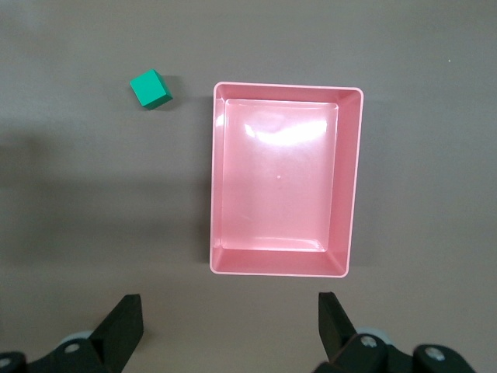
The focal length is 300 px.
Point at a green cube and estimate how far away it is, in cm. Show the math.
Position in the image: (151, 89)
Edge pixels: (137, 97), (164, 82)
Apparent span = sqrt((164 - 137)^2 + (97 - 82)^2) = 31 px
Real span: about 5.4 cm
Depth = focal length * real span / apparent span = 300 * 5.4 / 31 = 52.3 cm
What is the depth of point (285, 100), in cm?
57.4
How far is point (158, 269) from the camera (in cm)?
62.1
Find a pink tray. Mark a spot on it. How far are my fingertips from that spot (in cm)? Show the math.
Where the fingertips would meet: pixel (230, 297), depth: about 16.4 cm
Pink tray: pixel (285, 145), depth: about 58.7 cm
Ahead = object depth - fingertip depth = 58.7 - 16.4 = 42.3 cm
Right of the fingertips: about 7.9 cm
Down from the fingertips: about -14.2 cm
Straight-line distance = sqrt(ahead^2 + right^2 + down^2) = sqrt(42.3^2 + 7.9^2 + (-14.2)^2) = 45.3 cm
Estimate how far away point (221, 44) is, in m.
0.56
